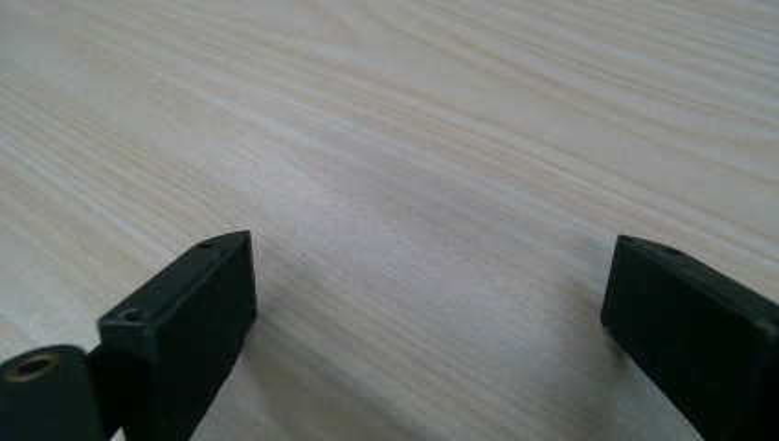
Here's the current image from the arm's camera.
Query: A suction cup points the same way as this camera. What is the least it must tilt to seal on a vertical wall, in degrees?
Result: 63 deg
